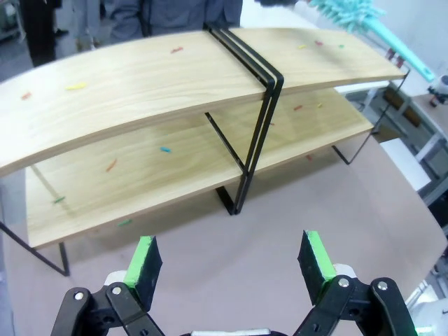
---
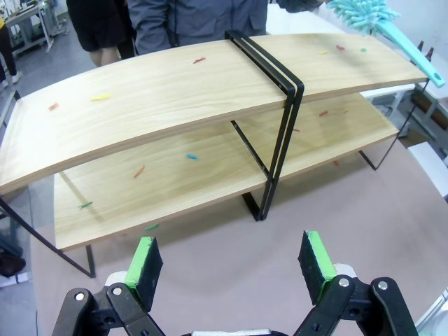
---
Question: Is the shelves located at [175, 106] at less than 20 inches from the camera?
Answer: Yes.

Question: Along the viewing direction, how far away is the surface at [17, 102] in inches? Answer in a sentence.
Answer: From the viewpoint of this photo, the surface at [17, 102] is 12.6 inches away.

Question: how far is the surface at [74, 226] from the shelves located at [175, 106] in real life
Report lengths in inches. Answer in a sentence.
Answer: The 3D distance between the shelves located at [175, 106] and the surface at [74, 226] comes to 11.2 inches.

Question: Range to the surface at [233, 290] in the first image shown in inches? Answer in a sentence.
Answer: The distance from the camera to the surface at [233, 290] in the first image shown is 18.9 inches.

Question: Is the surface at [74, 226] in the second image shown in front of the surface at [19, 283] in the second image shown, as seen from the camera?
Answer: Yes.

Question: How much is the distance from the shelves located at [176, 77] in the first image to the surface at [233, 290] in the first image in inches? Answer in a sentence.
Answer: A straight line from the shelves located at [176, 77] in the first image to the surface at [233, 290] in the first image would be 16.2 inches long.

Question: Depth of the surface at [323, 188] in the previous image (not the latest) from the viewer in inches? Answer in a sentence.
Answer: The distance from the camera to the surface at [323, 188] in the previous image (not the latest) is 25.8 inches.

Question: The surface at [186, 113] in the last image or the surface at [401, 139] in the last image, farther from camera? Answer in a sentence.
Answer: Depth comparison of the surface at [186, 113] in the last image and the surface at [401, 139] in the last image: the farther is the surface at [401, 139] in the last image.

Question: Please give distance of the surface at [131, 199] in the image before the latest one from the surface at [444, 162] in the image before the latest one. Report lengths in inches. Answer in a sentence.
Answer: The distance from the surface at [131, 199] in the image before the latest one to the surface at [444, 162] in the image before the latest one is 116.6 inches.

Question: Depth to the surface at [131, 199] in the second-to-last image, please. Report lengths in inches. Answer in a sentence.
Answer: By my estimate, the surface at [131, 199] in the second-to-last image is 15.7 inches from the camera.

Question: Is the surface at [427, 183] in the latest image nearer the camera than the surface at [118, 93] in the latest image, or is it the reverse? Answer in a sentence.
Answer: Comparing the surface at [427, 183] in the latest image and the surface at [118, 93] in the latest image, the smaller distance from the camera belongs to the surface at [118, 93] in the latest image.

